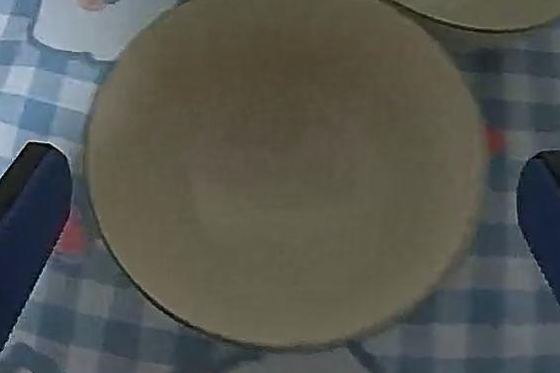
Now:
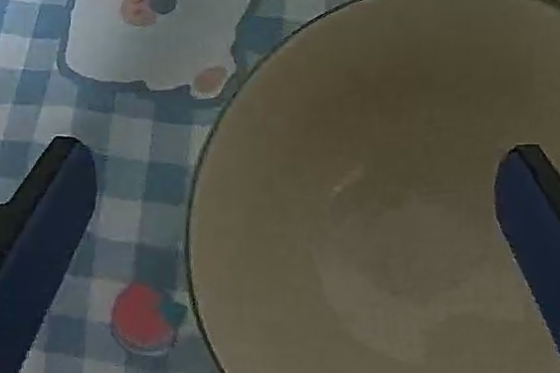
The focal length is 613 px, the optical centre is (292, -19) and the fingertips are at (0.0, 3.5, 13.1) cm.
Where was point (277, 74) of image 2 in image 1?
[152, 42]
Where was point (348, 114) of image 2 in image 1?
[215, 71]
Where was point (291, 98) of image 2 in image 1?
[165, 61]
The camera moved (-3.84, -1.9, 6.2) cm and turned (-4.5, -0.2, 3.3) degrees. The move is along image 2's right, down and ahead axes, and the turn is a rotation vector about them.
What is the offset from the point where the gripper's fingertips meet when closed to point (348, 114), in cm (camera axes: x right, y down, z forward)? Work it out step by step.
Match in image 1: (215, 71)
Lens distortion: small
With the camera's turn undone = (215, 71) rotated by (4.5, 0.2, -3.3) degrees = (222, 26)
Parallax in x = 222 - 348 = -126 px
Pixels from centre = 222 - 292 = -70 px
Depth = (focal length · move right - pixels from centre · move ahead) / parallax = (613 · (-3.84) - (-70) · 6.2) / (-126) = (-2353.92 - (-434)) / (-126) = -1919.92 / (-126) = 15.2 cm
Right of the camera = (x - centre x) · depth / focal length = (348 - 292) · 15.2 / 613 = 1.4 cm
Down from the camera = (y - centre y) · depth / focal length = (114 - (-19)) · 15.2 / 613 = 3.3 cm
From the fingertips = (right, down, depth) - fingertips = (1.4, 3.3, 15.2) - (0.0, 3.5, 13.1) = (1.4, -0.2, 2.1) cm
Is that point where the fingertips would close? no
